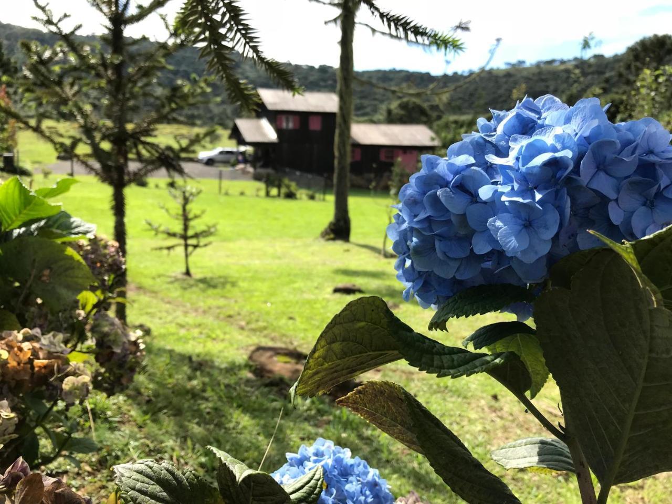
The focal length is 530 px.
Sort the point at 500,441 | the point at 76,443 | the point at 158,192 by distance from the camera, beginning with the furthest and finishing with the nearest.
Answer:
the point at 158,192, the point at 500,441, the point at 76,443

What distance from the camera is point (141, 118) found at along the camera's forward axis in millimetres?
5680

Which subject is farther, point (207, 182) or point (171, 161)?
point (207, 182)

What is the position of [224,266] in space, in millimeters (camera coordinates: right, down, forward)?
(-2123, 286, 10219)

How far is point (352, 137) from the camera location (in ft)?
108

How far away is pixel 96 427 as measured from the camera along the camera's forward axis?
10.2 feet

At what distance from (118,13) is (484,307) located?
530cm

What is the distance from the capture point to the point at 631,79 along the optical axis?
3181 centimetres

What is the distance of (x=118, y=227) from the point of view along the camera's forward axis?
5473 millimetres

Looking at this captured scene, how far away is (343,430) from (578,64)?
89.0 m

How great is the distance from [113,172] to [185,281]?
3.77m

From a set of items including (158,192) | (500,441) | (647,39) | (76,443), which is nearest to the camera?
(76,443)

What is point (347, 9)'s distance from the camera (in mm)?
9453

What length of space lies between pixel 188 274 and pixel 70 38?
4867mm

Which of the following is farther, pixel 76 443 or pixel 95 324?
pixel 95 324

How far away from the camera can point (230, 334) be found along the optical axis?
5.91 meters

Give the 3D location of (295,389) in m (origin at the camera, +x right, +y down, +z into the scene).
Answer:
(-0.06, 0.21, 0.81)

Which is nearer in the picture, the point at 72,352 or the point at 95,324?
the point at 72,352

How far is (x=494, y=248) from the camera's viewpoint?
2.38 ft

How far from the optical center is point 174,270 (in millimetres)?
9750

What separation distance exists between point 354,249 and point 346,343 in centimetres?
1176

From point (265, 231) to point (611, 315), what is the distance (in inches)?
589

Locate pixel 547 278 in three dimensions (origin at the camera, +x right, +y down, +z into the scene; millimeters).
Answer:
(298, 37, 751)
